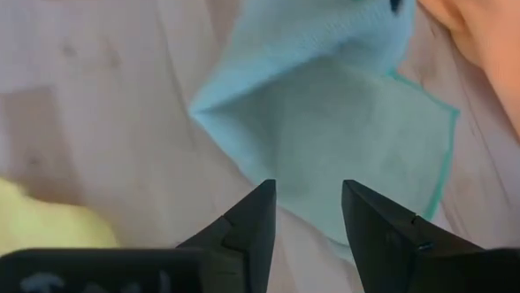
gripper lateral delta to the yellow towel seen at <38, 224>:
Left: 17 cm
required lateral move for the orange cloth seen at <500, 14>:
Right
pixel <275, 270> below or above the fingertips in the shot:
Below
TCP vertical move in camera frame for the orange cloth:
Up
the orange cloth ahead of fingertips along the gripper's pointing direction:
20 cm
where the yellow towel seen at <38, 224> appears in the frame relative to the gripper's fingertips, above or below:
Below
